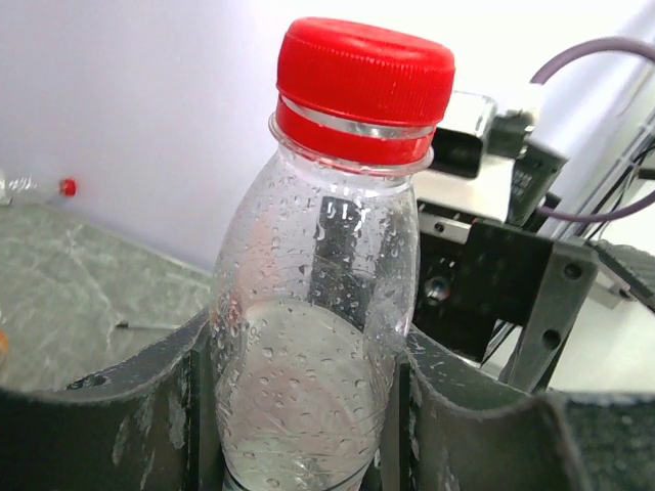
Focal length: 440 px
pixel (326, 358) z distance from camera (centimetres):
9.4
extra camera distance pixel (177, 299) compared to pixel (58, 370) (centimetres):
19.7
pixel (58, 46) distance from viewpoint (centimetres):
71.0
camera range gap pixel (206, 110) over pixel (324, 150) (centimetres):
65.8
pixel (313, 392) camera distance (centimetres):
9.7
